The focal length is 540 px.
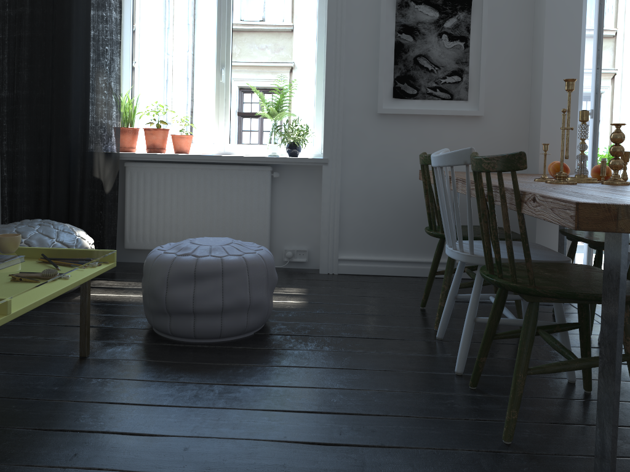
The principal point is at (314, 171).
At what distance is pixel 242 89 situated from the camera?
13.4 ft

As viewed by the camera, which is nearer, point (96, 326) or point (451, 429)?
point (451, 429)

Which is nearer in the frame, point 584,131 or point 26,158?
point 584,131

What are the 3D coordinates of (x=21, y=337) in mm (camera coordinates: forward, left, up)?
(2268, 1227, -694)

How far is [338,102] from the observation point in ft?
11.7

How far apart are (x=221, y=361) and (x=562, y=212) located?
140cm

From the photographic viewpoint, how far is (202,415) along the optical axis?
1.64 metres

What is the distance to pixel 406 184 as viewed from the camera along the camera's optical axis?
3.59 metres

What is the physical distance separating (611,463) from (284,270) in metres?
2.55

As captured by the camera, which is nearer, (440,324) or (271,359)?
(271,359)

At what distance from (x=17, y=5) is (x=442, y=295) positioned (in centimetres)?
316

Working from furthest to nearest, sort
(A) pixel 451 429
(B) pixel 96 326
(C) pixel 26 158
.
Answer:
(C) pixel 26 158 > (B) pixel 96 326 > (A) pixel 451 429

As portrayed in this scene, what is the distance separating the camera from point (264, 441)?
1505 mm

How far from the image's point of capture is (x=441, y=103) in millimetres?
3561

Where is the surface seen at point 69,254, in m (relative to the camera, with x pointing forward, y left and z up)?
(8.01, 3.62, -1.23)

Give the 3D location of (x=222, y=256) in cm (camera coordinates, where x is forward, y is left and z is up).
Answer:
(229, 39, -36)

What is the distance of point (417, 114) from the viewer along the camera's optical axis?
11.6 ft

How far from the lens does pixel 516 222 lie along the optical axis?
3569mm

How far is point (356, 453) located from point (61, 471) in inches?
29.6

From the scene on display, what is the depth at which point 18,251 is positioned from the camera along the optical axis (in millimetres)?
7917

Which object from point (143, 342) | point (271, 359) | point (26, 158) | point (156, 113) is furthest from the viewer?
point (156, 113)

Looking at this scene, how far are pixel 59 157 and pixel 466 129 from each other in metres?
2.67

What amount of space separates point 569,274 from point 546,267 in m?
0.10
